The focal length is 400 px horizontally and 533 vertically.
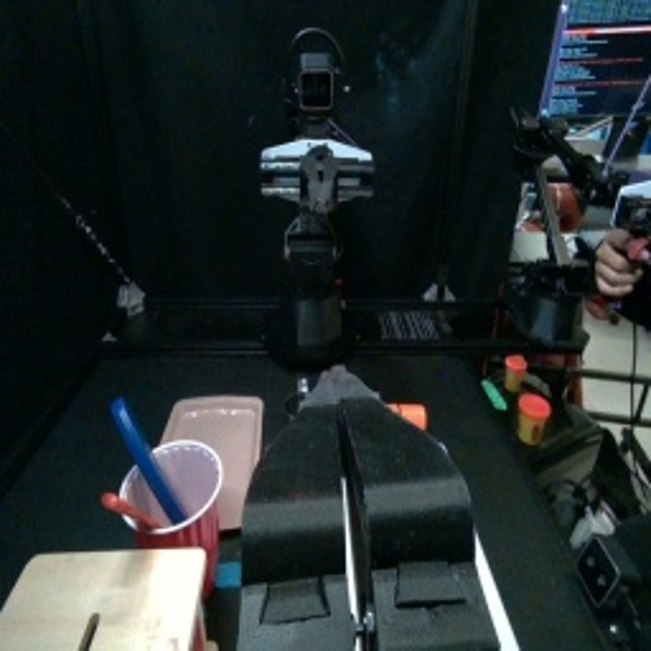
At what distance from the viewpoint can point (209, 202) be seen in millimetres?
892

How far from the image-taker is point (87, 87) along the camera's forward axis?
771 mm

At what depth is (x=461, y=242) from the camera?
0.944 metres

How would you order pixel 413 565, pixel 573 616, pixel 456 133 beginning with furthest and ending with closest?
pixel 456 133
pixel 573 616
pixel 413 565

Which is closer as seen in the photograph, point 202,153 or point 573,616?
point 573,616

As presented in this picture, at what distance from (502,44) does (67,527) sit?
0.971 m

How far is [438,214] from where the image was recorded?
911 mm

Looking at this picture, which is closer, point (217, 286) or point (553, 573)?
point (553, 573)

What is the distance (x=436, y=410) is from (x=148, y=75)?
0.743 m

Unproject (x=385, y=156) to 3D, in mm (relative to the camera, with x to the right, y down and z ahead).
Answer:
(127, -282, 868)

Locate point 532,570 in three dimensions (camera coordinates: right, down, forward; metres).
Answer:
(0.223, 0.197, 0.427)

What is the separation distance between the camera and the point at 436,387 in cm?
65.5

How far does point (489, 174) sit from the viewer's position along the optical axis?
2.923 feet

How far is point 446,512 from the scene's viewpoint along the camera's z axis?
0.072m

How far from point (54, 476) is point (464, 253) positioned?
860mm

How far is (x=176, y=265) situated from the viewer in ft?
3.046

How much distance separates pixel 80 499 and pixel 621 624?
60.6 cm

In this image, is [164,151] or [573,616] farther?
[164,151]

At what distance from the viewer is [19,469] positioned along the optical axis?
0.526m

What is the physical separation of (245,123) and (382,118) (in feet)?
0.958

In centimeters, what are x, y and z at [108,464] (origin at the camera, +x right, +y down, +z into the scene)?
(-29.6, 13.8, 53.5)

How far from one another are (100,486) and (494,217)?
860mm

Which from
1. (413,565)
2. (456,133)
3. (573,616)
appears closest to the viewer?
(413,565)
